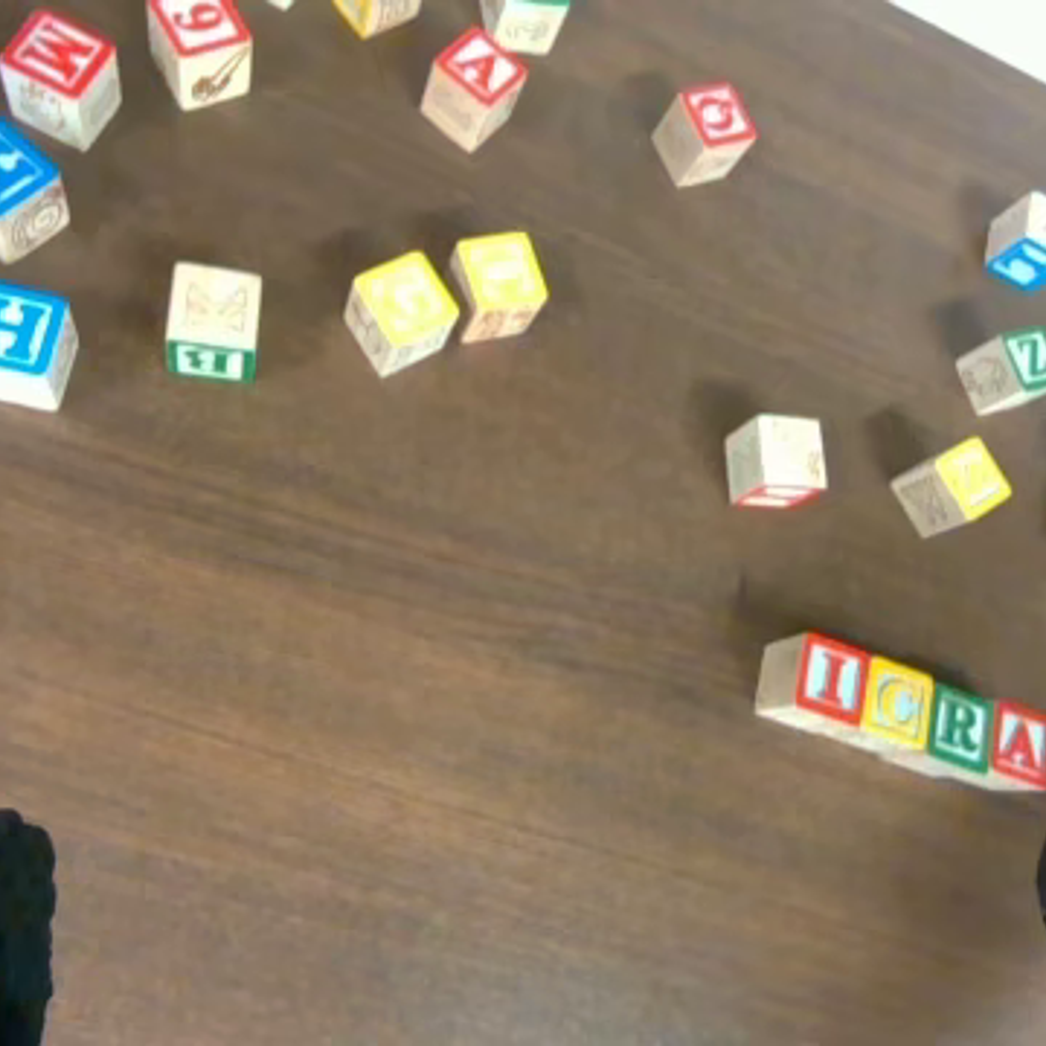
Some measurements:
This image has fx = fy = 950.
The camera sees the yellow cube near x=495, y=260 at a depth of 0.370 meters.
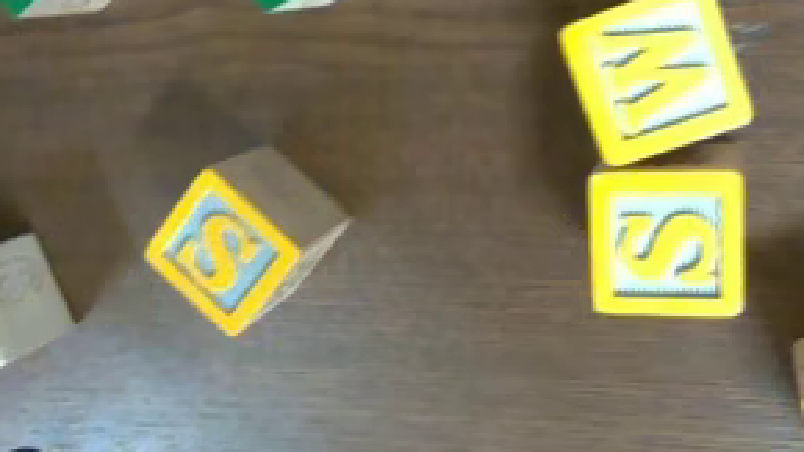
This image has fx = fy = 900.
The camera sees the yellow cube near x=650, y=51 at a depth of 0.175 meters.
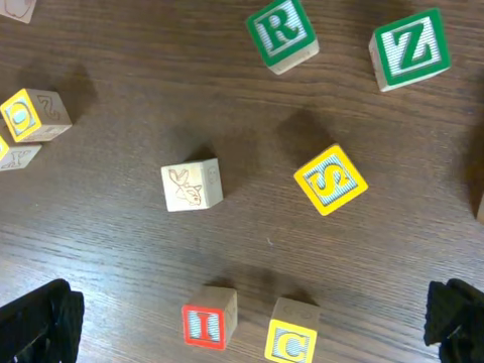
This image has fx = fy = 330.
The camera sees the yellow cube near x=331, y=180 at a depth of 0.183 meters.
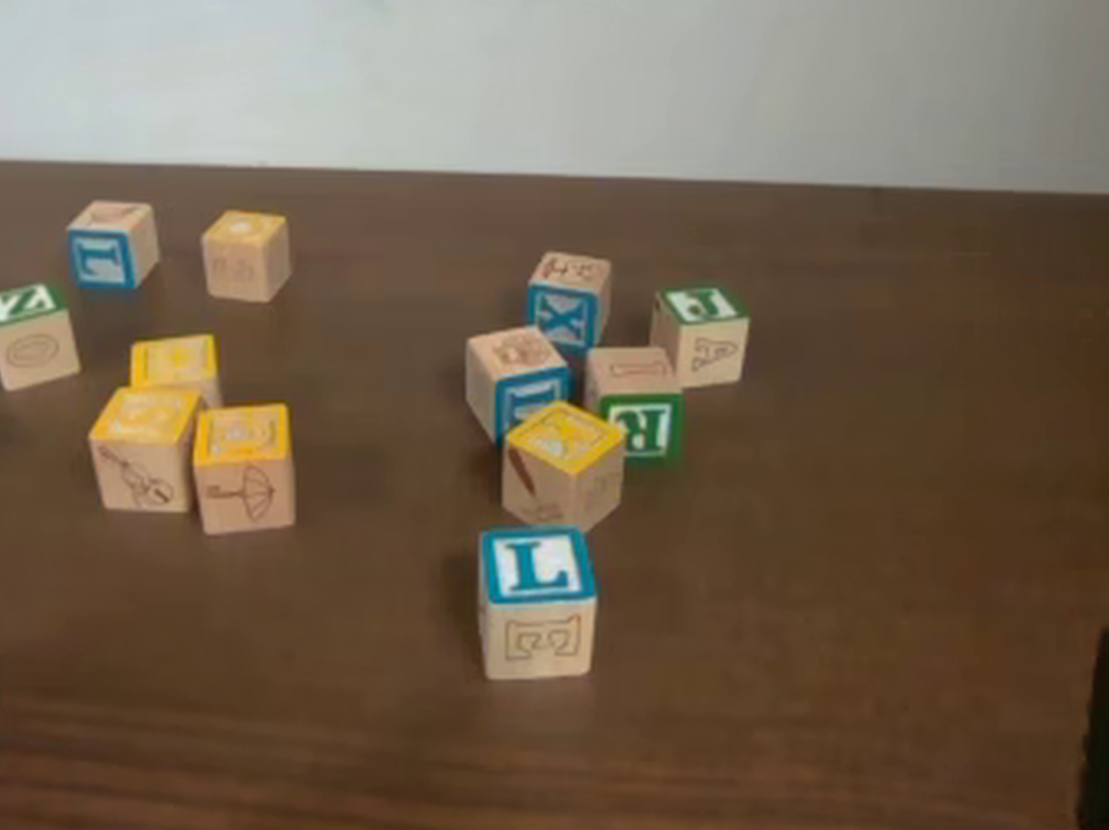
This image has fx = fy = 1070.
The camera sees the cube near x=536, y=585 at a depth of 0.295 meters.
